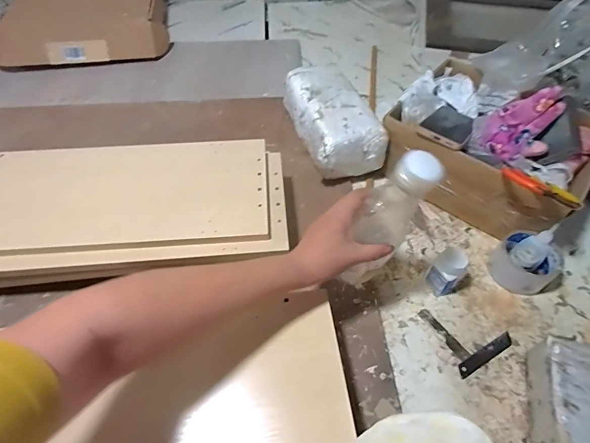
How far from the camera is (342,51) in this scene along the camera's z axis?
3.230ft

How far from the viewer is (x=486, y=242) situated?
0.624 m

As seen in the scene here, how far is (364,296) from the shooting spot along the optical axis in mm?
541

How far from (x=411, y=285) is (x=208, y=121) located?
1.771 feet

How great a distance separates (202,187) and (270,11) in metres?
0.820

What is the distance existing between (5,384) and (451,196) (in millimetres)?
633

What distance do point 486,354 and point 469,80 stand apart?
20.02 inches

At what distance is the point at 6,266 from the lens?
494mm

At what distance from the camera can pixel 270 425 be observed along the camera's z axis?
1.221 ft

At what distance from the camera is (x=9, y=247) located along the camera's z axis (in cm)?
50.9

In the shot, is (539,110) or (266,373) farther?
(539,110)

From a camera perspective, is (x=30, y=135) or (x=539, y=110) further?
(x=30, y=135)

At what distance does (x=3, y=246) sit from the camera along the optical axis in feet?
1.665

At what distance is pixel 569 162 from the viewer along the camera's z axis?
0.643m

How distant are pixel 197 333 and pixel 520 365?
43.7 centimetres

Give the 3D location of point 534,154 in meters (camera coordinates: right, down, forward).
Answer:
(0.415, -0.116, 0.635)

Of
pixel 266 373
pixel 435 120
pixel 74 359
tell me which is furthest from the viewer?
pixel 435 120

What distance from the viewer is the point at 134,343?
0.281 metres

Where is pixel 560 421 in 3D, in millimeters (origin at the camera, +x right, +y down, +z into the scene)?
(287, 217, 396)

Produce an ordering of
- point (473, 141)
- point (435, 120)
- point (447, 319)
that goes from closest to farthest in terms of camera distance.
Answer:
point (447, 319) < point (473, 141) < point (435, 120)

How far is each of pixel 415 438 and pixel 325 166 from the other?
0.428m

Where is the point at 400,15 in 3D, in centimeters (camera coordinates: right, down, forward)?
(31.4, -61.4, 109.0)

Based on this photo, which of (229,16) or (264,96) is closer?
(264,96)
